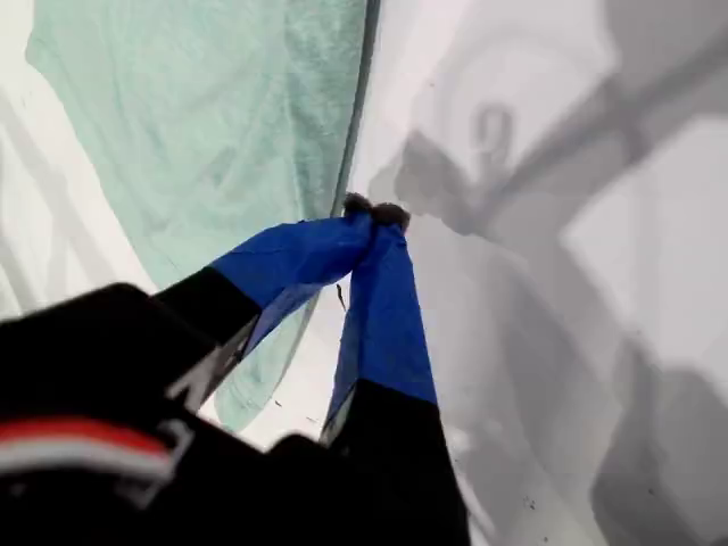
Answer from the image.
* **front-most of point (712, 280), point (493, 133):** point (712, 280)
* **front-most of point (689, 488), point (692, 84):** point (692, 84)
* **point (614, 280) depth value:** 5.6 in
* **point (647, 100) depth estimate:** 4.9 in
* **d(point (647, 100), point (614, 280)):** 1.7 in
